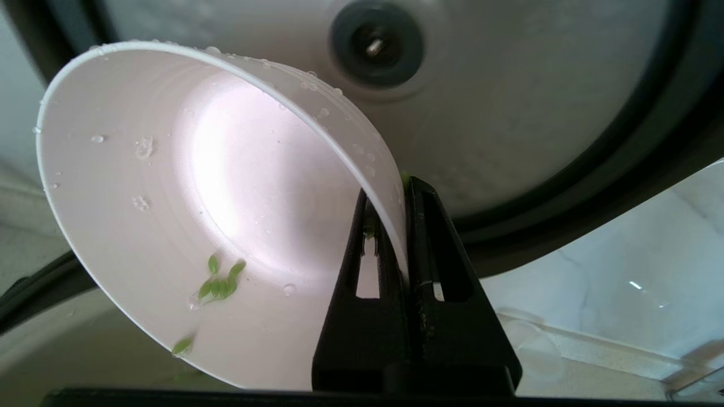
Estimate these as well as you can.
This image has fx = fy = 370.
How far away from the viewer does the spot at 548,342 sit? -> About 48.6cm from the camera.
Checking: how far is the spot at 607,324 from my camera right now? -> Around 47.4cm.
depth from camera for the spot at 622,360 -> That's 50.1cm.
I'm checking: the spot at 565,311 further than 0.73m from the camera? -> Nope
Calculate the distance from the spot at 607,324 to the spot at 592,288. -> About 7.1cm apart.
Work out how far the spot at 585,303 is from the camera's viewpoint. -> Roughly 46.1cm.
